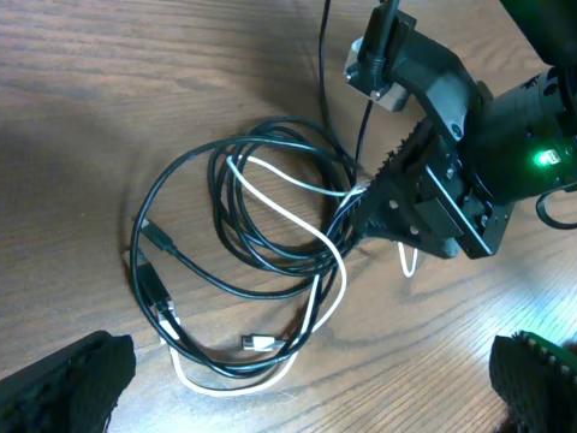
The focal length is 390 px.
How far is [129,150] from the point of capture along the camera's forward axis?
29.0 cm

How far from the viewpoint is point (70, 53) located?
0.961 ft

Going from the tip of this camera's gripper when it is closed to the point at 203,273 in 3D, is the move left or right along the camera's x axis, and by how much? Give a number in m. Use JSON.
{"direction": "left", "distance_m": 0.065}

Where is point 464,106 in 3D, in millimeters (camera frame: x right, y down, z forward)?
(94, -59, 202)

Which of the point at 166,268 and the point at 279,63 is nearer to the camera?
the point at 166,268

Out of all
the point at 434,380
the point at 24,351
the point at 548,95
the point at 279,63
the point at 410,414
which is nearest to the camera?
the point at 548,95

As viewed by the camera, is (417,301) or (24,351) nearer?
(24,351)

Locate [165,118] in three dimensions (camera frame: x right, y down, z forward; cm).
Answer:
(-9.5, -7.6, 31.0)

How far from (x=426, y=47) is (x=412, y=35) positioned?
1.0cm

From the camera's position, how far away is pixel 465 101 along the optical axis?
0.203 metres

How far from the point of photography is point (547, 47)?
0.464ft

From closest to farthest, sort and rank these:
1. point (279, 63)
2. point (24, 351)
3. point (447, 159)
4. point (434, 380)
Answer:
point (447, 159)
point (24, 351)
point (434, 380)
point (279, 63)

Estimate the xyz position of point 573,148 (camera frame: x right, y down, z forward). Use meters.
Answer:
(0.124, -0.030, 0.160)

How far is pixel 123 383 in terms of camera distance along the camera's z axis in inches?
3.80

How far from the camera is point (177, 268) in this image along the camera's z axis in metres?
0.279

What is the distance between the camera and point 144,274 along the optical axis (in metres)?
0.264

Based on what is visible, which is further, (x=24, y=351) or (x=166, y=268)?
(x=166, y=268)

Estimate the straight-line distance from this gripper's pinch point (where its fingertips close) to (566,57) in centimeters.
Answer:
14.5

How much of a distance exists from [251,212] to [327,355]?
12.9 cm

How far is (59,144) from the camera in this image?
10.66 inches

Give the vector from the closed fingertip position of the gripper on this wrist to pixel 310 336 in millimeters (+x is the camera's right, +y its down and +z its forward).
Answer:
(12, 61, 213)

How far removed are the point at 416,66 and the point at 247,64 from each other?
20.6 cm

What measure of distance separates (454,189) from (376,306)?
6.98 inches

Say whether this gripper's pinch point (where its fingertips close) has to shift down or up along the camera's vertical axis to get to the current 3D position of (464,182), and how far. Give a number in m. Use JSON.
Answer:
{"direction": "up", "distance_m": 0.052}

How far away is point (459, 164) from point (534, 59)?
1.985ft

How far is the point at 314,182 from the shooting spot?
35.5 centimetres

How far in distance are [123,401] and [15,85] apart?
8.50 inches
